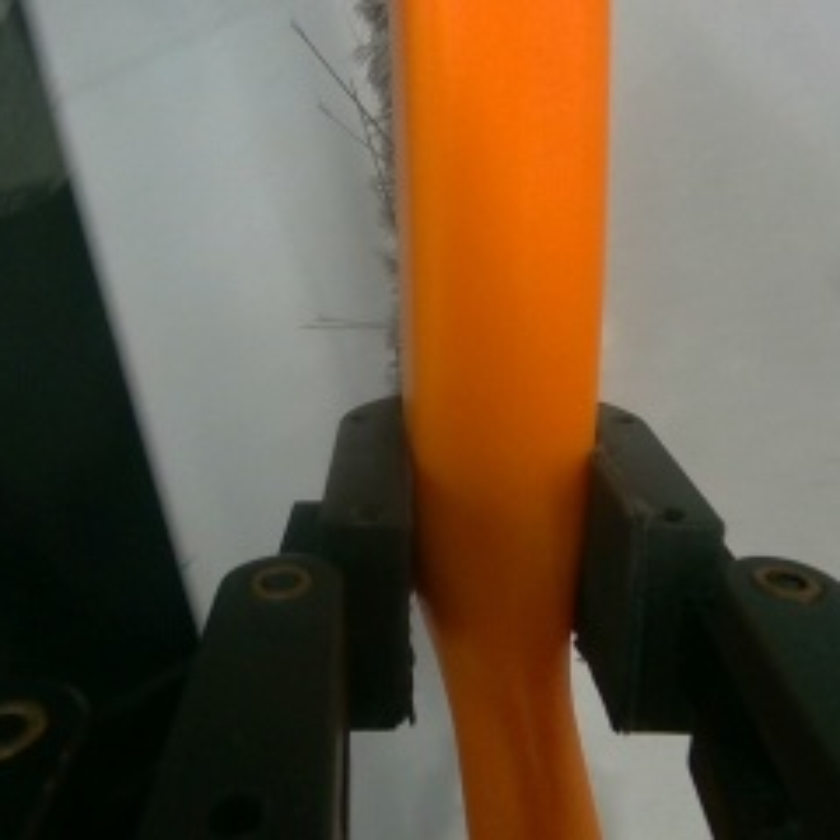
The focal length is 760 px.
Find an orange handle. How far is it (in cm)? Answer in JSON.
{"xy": [505, 61], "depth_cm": 7.7}
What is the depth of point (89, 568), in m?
0.272
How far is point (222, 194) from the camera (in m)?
0.218
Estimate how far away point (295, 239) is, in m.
0.211
